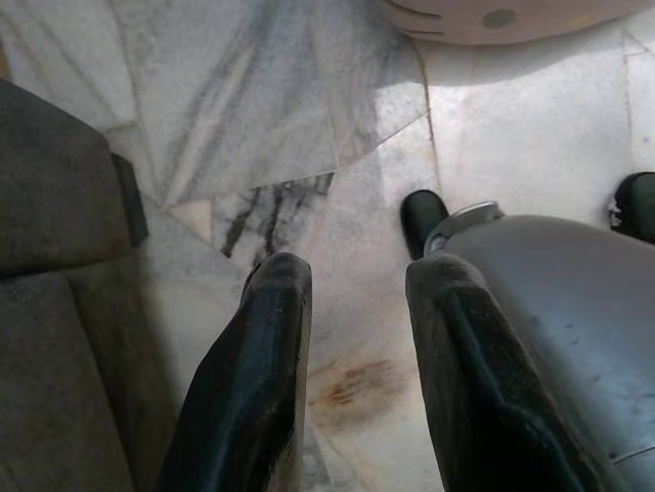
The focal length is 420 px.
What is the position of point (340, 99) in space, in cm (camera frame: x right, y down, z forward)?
(1.5, -20.7, 59.2)

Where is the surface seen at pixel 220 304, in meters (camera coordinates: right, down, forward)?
(-0.172, 0.095, 0.651)

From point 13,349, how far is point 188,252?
31.1 centimetres

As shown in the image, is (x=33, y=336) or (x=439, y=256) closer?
(x=439, y=256)

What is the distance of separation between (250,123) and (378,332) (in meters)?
0.365

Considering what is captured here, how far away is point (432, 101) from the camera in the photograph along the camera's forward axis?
1.904ft

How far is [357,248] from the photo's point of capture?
24.27 inches

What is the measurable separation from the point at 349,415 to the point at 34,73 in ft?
2.368

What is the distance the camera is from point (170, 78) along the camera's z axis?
2.008 feet

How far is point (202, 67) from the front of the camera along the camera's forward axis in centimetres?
60.5

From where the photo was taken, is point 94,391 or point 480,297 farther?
point 94,391

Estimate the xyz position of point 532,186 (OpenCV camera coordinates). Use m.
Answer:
(0.285, -0.083, 0.580)

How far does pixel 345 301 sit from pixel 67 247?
0.367 meters

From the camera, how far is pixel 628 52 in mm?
549

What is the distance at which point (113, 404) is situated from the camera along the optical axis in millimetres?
459

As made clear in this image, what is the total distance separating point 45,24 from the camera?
62.4cm

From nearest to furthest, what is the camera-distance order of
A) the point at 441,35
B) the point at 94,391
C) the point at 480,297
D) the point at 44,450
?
the point at 480,297 → the point at 44,450 → the point at 94,391 → the point at 441,35

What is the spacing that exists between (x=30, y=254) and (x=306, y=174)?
1.150 feet

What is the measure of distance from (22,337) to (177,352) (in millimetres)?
328

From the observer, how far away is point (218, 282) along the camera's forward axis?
0.646 meters

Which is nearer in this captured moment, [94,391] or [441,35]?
[94,391]

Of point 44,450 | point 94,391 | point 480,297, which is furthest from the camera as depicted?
point 94,391

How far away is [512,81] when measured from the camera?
56.6 cm
